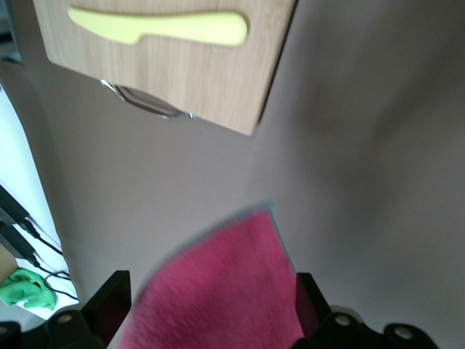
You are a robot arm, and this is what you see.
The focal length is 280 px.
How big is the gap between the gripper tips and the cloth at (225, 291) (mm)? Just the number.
10

